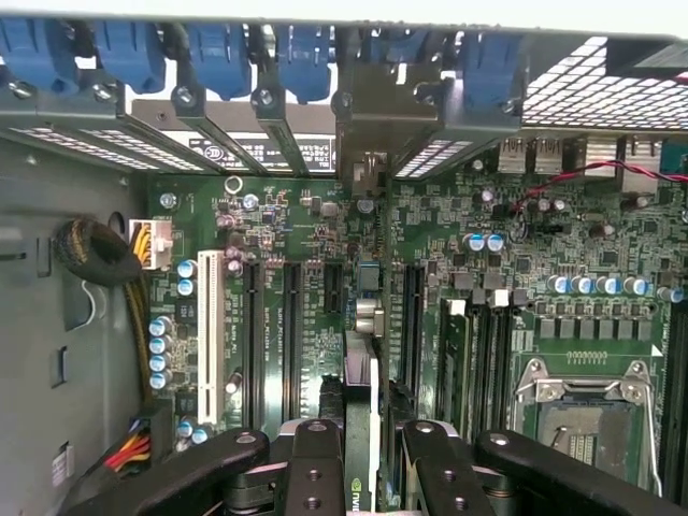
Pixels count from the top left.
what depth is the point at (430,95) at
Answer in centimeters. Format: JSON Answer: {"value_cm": 10.6}
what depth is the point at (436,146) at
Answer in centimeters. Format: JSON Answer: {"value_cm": 13.0}
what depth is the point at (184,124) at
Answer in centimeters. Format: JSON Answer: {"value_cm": 12.1}
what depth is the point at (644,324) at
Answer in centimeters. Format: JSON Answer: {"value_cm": 21.6}
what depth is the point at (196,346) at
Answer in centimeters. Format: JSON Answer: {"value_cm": 21.8}
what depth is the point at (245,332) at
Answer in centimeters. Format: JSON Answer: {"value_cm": 21.7}
